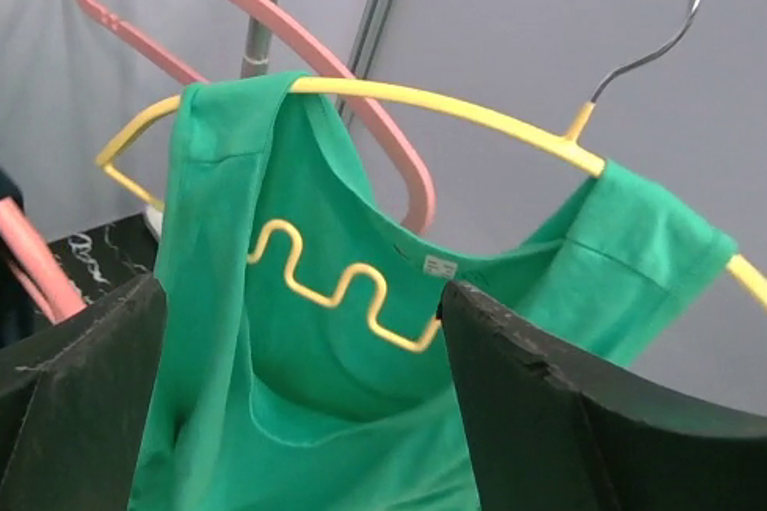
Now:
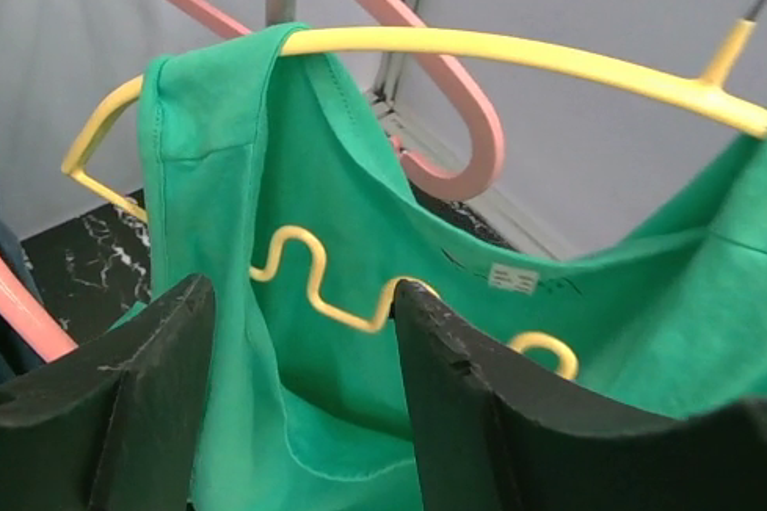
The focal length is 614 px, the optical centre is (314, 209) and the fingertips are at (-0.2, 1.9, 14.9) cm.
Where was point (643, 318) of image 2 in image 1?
[525, 298]
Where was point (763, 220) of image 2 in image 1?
[597, 230]
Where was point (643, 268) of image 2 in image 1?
[527, 264]
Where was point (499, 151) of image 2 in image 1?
[430, 199]
